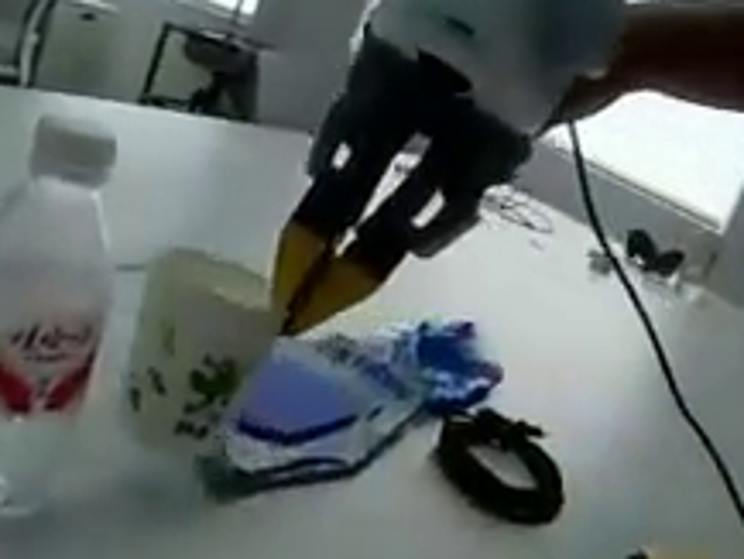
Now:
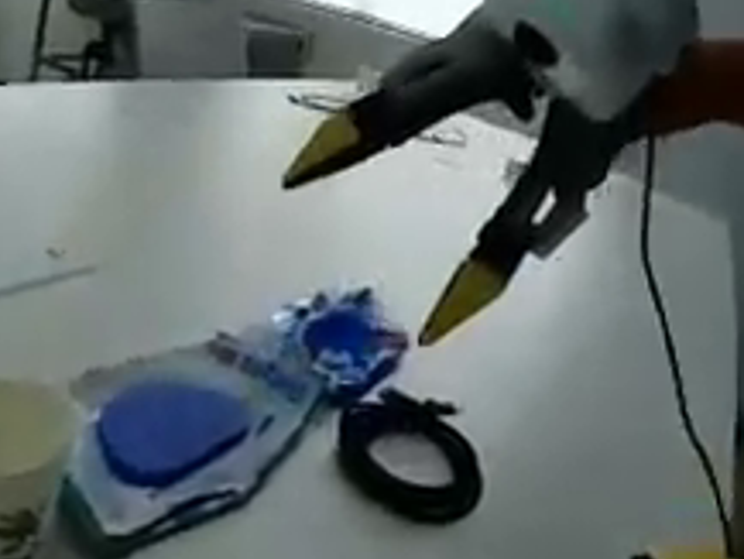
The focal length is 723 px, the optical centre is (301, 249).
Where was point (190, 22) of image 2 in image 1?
[304, 85]
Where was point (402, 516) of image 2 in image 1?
[490, 511]
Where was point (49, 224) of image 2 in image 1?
[177, 223]
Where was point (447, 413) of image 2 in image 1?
[535, 434]
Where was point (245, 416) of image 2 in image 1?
[356, 405]
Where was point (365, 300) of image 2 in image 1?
[465, 332]
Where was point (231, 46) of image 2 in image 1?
hidden
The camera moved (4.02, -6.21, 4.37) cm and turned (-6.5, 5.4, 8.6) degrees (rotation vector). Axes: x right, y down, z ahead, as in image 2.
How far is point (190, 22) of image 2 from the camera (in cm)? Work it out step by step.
Same point in image 1: (304, 85)
Lens distortion: too large to triangulate
Estimated depth ≈ 173.2 cm
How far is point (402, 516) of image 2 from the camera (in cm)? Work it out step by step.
Same point in image 1: (490, 511)
Lens distortion: too large to triangulate
Estimated depth ≈ 42.0 cm
